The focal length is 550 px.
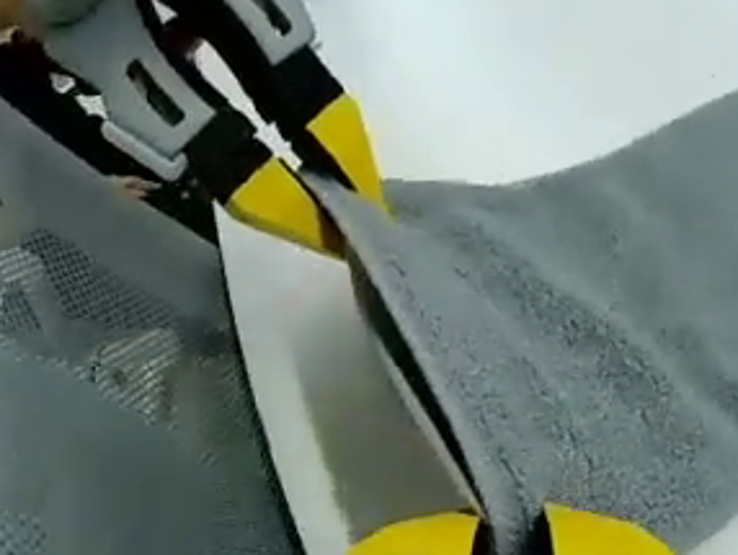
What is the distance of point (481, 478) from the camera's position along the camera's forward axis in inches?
4.50

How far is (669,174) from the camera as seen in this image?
9.76 inches

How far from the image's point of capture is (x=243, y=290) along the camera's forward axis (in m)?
0.304

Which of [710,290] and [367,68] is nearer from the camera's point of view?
[710,290]

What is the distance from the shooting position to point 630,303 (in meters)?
0.210

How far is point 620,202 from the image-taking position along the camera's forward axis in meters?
0.244

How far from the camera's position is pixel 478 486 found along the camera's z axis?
0.114 m

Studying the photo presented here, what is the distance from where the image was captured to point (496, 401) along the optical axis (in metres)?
0.128

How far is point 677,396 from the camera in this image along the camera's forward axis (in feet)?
0.582

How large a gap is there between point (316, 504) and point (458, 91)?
283 mm

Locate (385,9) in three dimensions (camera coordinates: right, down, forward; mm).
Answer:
(6, -263, 495)

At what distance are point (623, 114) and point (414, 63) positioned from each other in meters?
0.175

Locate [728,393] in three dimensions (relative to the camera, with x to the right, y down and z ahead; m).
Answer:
(0.138, 0.047, 0.176)

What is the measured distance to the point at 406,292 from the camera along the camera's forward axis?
0.502 feet

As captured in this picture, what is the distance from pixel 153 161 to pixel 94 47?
0.143 ft

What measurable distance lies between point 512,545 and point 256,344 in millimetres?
196

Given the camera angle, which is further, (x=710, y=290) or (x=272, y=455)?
(x=272, y=455)

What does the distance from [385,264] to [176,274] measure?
18.1 cm

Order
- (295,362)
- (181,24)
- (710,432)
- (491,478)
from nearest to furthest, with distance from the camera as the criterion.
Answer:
(491,478), (710,432), (181,24), (295,362)

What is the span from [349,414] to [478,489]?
0.128 meters

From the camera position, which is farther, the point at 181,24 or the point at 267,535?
the point at 267,535

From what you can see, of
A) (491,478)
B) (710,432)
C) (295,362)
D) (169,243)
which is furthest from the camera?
(169,243)

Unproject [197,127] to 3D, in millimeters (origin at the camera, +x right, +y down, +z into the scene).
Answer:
(-58, -48, 169)
